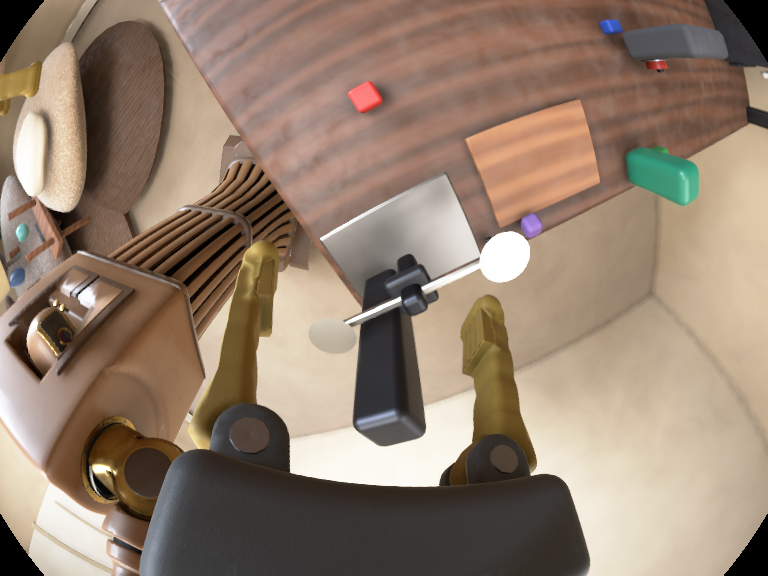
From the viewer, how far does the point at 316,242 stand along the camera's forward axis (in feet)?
1.34

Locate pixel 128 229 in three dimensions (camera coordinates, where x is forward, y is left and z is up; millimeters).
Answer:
(1026, 1482, 339)

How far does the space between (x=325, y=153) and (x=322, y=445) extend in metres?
2.46

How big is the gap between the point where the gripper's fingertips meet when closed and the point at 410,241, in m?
0.28

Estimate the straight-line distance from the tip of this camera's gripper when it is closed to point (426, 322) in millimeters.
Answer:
1409

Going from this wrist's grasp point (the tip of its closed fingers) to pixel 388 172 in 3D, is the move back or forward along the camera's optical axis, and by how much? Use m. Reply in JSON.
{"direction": "forward", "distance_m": 0.215}

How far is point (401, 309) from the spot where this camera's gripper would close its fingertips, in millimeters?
182

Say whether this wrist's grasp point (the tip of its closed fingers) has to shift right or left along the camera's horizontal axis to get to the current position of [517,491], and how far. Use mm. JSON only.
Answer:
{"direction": "right", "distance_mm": 31}

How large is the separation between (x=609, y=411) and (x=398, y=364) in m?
1.78

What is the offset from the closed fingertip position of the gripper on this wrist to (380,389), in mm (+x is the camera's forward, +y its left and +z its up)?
(107, 0, -95)

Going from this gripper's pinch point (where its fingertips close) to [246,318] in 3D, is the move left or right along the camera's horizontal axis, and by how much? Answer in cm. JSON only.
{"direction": "left", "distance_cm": 4.2}

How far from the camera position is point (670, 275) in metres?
1.13

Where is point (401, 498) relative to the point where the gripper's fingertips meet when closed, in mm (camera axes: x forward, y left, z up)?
(-100, -6, -34)

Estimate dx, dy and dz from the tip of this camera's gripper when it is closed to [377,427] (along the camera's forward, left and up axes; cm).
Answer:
(8.4, 0.3, -12.4)

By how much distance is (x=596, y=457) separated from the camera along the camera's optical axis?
982mm

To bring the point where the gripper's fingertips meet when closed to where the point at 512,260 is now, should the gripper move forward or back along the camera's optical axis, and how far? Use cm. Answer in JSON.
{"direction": "forward", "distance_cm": 12.8}

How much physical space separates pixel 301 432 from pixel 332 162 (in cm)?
258.8

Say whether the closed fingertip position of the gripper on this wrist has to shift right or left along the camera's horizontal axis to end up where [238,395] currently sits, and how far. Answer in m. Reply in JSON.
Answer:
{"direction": "left", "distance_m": 0.033}

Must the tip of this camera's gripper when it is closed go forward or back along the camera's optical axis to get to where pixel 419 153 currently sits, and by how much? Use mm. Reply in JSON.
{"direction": "forward", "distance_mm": 200}

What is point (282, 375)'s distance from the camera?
1773 millimetres
